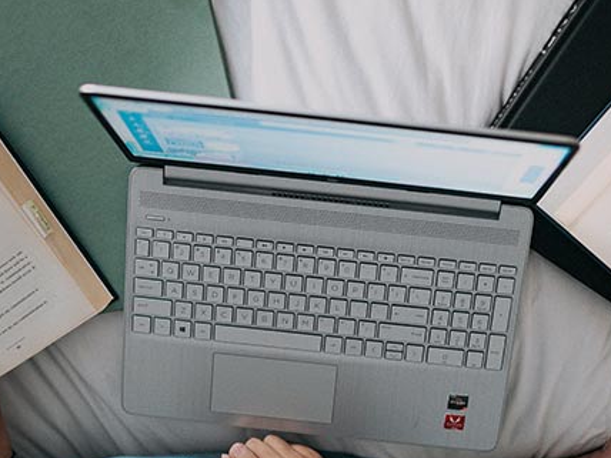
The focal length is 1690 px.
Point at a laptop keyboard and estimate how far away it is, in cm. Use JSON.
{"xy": [321, 298], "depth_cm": 152.2}
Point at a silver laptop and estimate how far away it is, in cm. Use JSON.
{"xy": [324, 268], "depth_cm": 151.5}
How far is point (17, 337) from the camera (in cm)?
155.5
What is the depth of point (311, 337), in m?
1.527
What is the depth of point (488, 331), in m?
1.521
